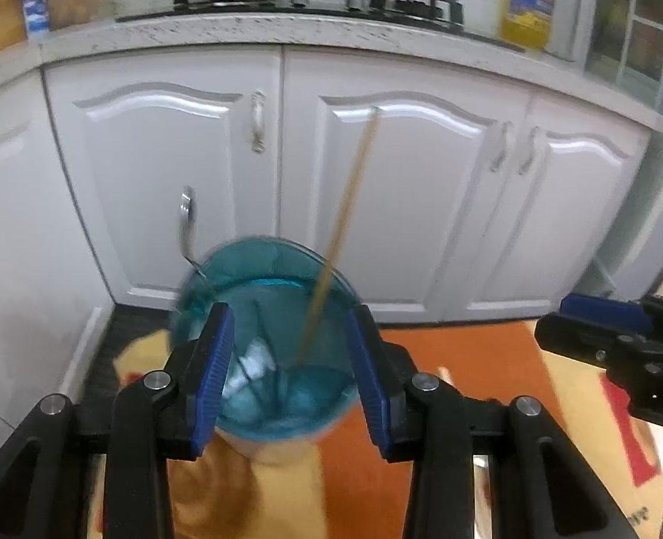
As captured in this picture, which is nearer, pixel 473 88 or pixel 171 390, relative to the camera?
pixel 171 390

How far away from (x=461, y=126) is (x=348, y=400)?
53.9 centimetres

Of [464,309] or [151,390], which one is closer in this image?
[151,390]

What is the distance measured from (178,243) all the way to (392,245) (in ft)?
1.494

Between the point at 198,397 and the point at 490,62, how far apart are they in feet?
1.956

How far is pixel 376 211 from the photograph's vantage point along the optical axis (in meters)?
0.683

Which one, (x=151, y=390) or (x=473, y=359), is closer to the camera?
(x=151, y=390)

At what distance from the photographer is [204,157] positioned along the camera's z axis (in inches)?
22.69

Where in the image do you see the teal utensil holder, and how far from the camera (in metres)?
(270, 332), 0.243 metres

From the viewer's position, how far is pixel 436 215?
701mm

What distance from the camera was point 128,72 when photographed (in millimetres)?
446

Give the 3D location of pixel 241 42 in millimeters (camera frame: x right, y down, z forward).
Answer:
(-127, -334, 440)

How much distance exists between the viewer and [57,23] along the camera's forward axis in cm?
54.9

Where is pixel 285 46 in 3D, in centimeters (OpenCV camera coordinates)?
(-6.2, -33.0, 45.6)

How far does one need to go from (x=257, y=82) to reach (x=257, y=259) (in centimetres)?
38.6

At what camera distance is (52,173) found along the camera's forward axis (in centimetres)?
51.8

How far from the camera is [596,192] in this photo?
686 millimetres

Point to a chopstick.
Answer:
(345, 222)

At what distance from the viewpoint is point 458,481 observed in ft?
0.185
